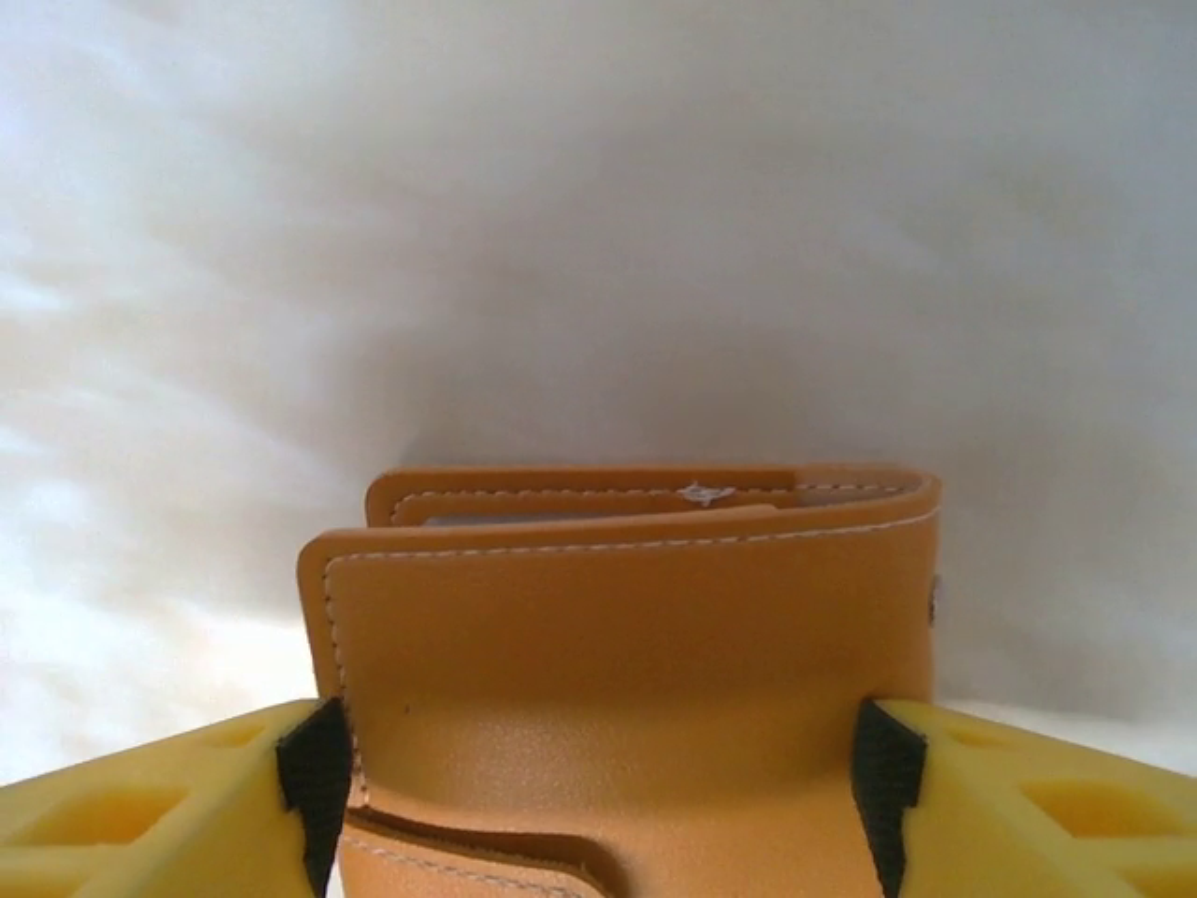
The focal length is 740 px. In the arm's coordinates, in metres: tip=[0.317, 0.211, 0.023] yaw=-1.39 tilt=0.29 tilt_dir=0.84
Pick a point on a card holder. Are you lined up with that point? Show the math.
Card holder: pixel (636, 646)
Where the gripper would land: (603, 735)
Offset right in the picture ≈ 0.005 m
Offset up in the picture ≈ 0.015 m
Picture right, in the arm's axes = (cos(yaw), sin(yaw)) = (cos(-1.39), sin(-1.39)) = (0.180, -0.984)
Picture up, in the arm's axes = (-sin(yaw), cos(yaw)) = (0.984, 0.180)
Move = offset right * picture right + offset up * picture up = 0.005 * (0.180, -0.984) + 0.015 * (0.984, 0.180) = (0.016, -0.002) m
New position = tip + move = (0.317, 0.211) + (0.016, -0.002) = (0.333, 0.209) m
Distance to move = sqrt(0.016^2 + (-0.002)^2) = 0.016 m
Lined up (within 0.02 m)? 0.016 < 0.02, so yes
